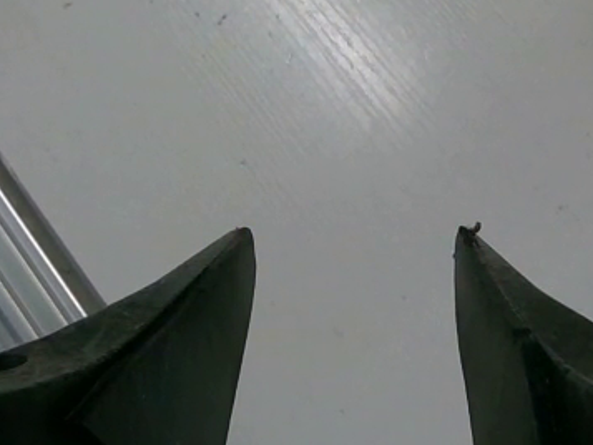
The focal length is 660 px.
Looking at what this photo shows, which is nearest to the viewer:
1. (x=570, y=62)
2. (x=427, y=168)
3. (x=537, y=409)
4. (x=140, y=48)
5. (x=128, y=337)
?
(x=537, y=409)

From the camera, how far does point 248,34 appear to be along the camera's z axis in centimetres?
33.1

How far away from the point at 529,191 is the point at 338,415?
0.16 m

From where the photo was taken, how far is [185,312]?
102 mm

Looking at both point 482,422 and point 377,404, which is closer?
point 482,422

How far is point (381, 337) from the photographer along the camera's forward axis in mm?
328

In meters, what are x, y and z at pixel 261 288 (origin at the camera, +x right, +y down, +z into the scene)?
(-0.018, 0.034, 0.357)

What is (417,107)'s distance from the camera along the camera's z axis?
293mm

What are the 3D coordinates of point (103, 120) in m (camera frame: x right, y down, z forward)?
(-0.111, -0.060, 0.390)

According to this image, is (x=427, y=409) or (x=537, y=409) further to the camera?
(x=427, y=409)

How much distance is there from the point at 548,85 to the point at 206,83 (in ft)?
0.58

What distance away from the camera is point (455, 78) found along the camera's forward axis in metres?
0.28

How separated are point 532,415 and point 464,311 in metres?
0.06

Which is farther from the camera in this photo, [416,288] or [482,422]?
[416,288]

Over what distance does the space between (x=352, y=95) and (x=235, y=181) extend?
83 mm

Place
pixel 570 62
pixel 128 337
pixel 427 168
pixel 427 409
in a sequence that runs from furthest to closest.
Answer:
pixel 427 409
pixel 427 168
pixel 570 62
pixel 128 337

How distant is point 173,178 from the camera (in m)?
0.37

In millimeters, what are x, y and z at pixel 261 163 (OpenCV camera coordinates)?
(-17, -31, 342)

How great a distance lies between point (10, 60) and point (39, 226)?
105 millimetres

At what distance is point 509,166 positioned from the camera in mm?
278

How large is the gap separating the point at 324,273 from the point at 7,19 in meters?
0.26

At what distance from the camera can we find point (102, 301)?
1.375 feet

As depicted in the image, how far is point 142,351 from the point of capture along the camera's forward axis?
8.6 cm
